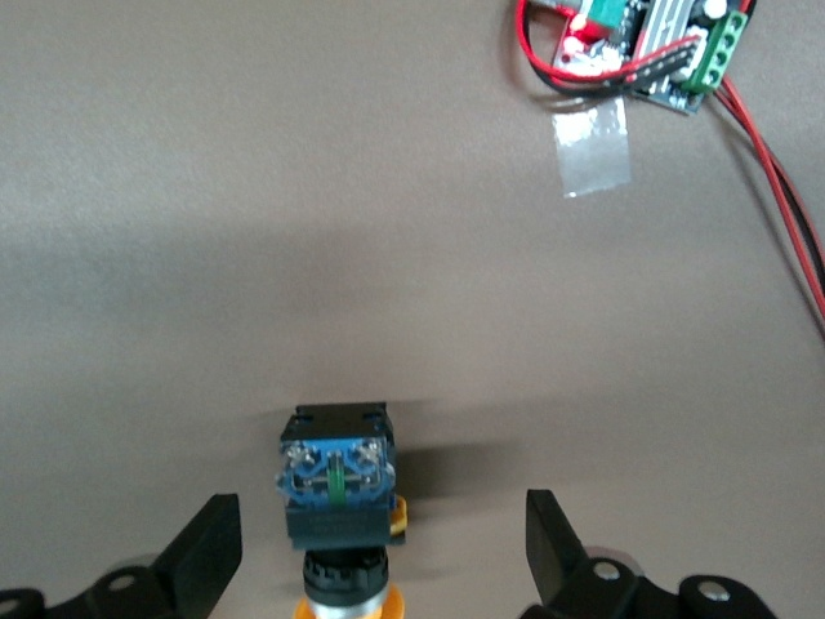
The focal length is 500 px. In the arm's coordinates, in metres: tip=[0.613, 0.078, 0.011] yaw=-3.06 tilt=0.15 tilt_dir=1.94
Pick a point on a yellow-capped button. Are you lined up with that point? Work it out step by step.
Yellow-capped button: pixel (335, 484)
Going straight down, the gripper lands at: (385, 503)
Gap right in the picture ≈ -0.015 m
Gap up in the picture ≈ 0.011 m
Picture right, in the arm's axes = (cos(yaw), sin(yaw)) = (cos(-3.06), sin(-3.06)) = (-0.997, -0.082)
Picture up, in the arm's axes = (-sin(yaw), cos(yaw)) = (0.082, -0.997)
Move = gap right · picture right + gap up · picture up = -0.015 · (-0.997, -0.082) + 0.011 · (0.082, -0.997) = (0.016, -0.010) m
New position = tip + move = (0.613, 0.078) + (0.016, -0.010) = (0.629, 0.068) m
Distance to move = √(0.016² + (-0.010)²) = 0.019 m
Lined up (within 0.02 m)? 0.019 < 0.02, so yes
